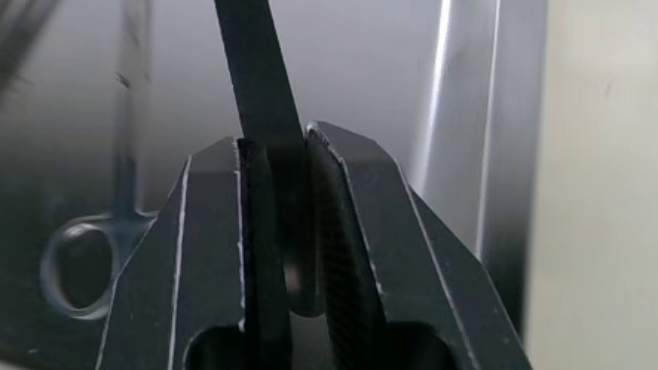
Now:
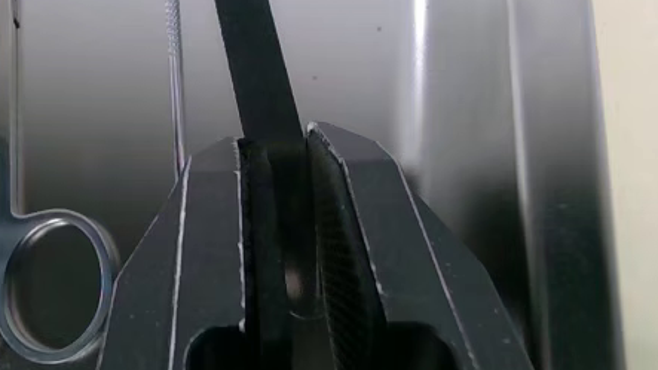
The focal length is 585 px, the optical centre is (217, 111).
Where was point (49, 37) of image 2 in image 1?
[175, 88]
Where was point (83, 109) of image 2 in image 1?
[196, 141]
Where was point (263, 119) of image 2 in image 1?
on the gripper
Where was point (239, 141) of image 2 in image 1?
on the gripper
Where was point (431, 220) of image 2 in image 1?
on the gripper
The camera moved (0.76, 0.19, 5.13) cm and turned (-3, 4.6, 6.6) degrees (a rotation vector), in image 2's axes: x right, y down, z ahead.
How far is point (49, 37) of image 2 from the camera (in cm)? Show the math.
Same point in image 1: (175, 88)
Lens distortion: small
Without the rotation = (175, 88) rotated by (3, -4.6, -6.6) degrees = (123, 65)
Disparity in x = 123 - 49 = 74 px
Pixels from centre = 123 - 217 = -94 px
Depth = (focal length * move right - pixels from centre * move ahead) / disparity = (585 * 0.76 - (-94) * 5.13) / 74 = (444.6 - (-482.22)) / 74 = 926.82 / 74 = 12.5 cm
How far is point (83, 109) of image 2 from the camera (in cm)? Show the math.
Same point in image 1: (196, 141)
Lens distortion: small
Without the rotation = (196, 141) rotated by (3, -4.6, -6.6) degrees = (151, 115)
Disparity in x = 151 - 83 = 68 px
Pixels from centre = 151 - 217 = -66 px
Depth = (focal length * move right - pixels from centre * move ahead) / disparity = (585 * 0.76 - (-66) * 5.13) / 68 = (444.6 - (-338.58)) / 68 = 783.18 / 68 = 11.5 cm
